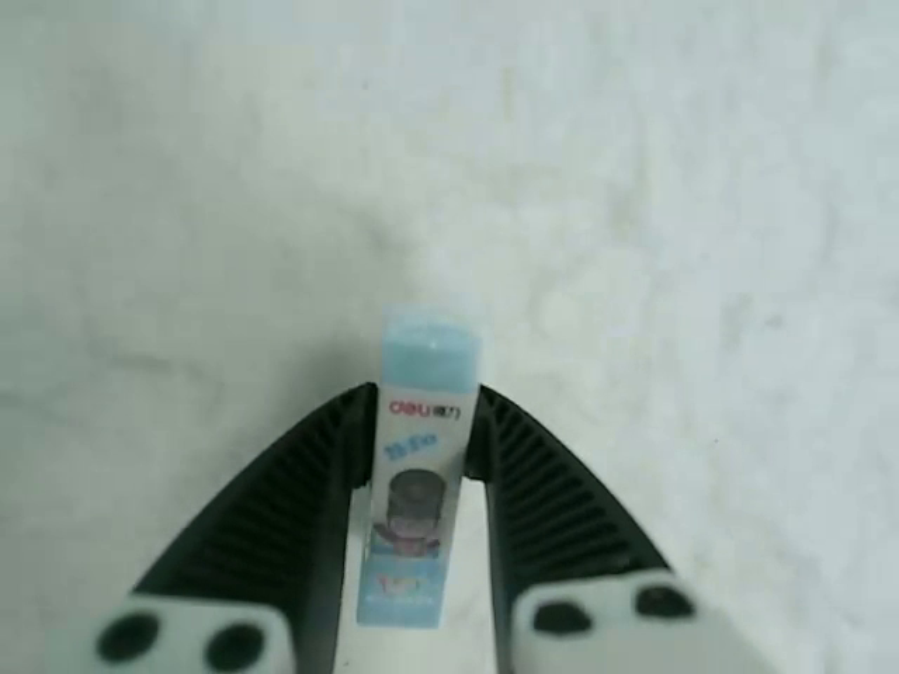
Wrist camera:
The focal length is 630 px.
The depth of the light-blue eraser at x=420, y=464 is 12.4 centimeters.
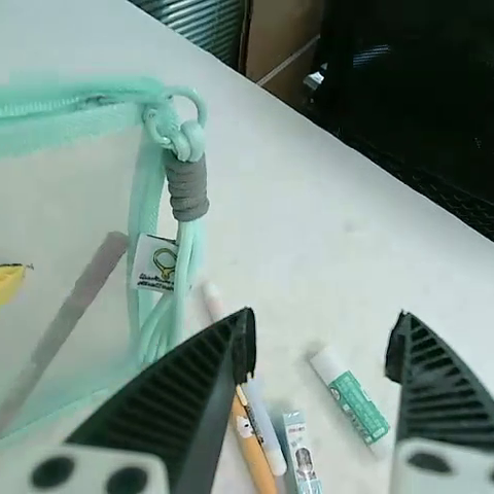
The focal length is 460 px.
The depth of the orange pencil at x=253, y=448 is 29.2 centimeters.
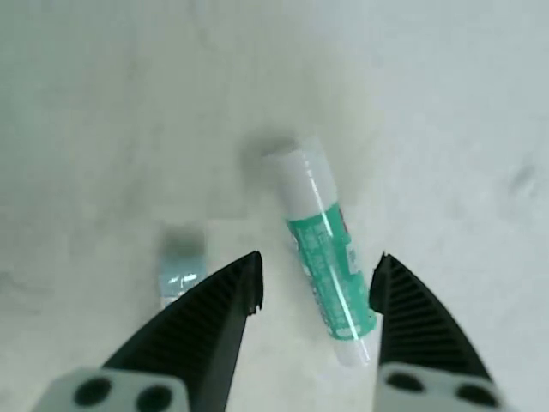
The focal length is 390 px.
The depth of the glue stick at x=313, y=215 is 12.8 centimeters.
